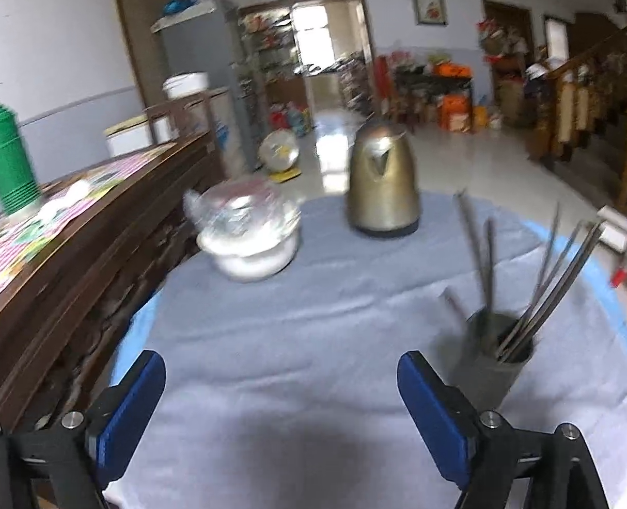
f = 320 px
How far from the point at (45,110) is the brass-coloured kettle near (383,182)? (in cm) 171.6 centimeters
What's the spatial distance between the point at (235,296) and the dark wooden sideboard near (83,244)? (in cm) 26.9 centimeters
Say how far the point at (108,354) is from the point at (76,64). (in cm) 191.1 centimeters
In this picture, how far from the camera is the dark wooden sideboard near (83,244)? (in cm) 39.5 centimeters
